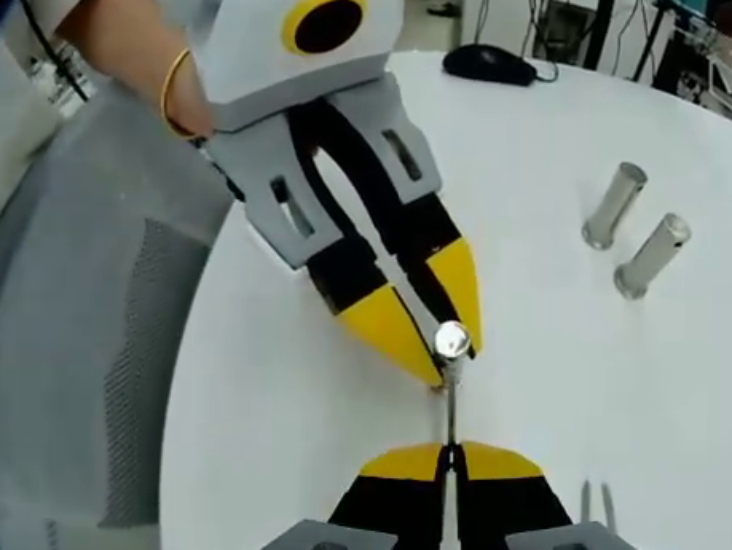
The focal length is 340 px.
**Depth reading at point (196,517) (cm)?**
About 14.6 cm.

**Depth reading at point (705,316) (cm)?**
About 14.6 cm.

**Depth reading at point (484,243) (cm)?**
About 20.8 cm.

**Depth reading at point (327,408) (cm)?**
About 17.1 cm.

